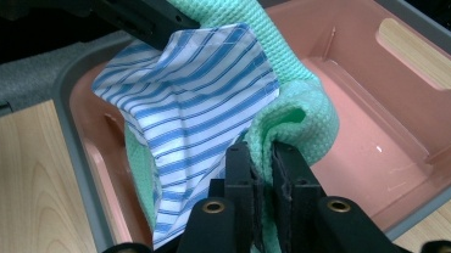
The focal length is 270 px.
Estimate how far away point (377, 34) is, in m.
0.246
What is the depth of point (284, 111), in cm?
9.3
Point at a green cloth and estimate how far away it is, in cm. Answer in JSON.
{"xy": [296, 122], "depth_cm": 9.5}
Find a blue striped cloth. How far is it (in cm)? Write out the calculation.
Location: (189, 91)
Edge pixels: (145, 144), (277, 93)
Size in the image = √((277 - 145)² + (144 - 93)²) = 142 px
Physical size ≈ 5.8 cm
Distance from the camera = focal length · physical size / size in the image = 270 · 5.8 / 142 = 11.0 cm
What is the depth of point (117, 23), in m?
0.117
